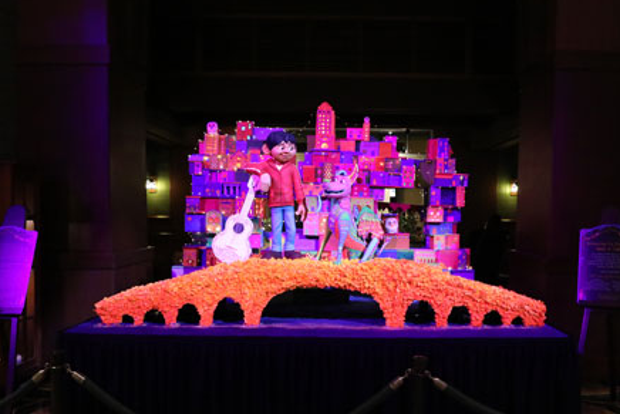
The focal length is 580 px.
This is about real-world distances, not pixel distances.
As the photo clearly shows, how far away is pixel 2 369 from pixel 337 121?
7.13m

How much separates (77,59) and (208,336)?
3.19m

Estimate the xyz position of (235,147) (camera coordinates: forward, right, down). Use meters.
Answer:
(7.64, -0.97, -0.77)

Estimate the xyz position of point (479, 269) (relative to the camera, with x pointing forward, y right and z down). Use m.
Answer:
(7.88, 2.36, 0.87)

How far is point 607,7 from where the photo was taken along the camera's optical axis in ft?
17.3

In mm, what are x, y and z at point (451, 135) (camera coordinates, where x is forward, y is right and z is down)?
(12456, 3070, -1534)

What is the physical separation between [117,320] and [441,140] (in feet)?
17.3

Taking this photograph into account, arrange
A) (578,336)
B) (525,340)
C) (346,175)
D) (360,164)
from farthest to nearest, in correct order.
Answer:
1. (360,164)
2. (346,175)
3. (578,336)
4. (525,340)

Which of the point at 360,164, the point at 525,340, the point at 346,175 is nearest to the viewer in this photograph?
the point at 525,340

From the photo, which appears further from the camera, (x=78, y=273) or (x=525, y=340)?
(x=78, y=273)

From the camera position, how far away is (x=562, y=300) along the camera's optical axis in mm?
5171

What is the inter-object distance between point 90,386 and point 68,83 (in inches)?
145

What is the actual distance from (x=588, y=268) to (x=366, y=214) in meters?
3.02

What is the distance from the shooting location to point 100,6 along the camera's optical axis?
5.48 meters

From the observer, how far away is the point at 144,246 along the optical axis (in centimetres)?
627

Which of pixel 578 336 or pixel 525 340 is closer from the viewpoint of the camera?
pixel 525 340

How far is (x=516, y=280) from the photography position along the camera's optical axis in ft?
19.0

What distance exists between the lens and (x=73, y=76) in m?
5.48

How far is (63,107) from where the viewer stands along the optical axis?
5.50 meters

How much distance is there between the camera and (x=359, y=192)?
7.45 m

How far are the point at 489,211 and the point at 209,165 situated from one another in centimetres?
705

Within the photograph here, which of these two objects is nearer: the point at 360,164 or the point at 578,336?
the point at 578,336

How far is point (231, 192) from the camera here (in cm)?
763
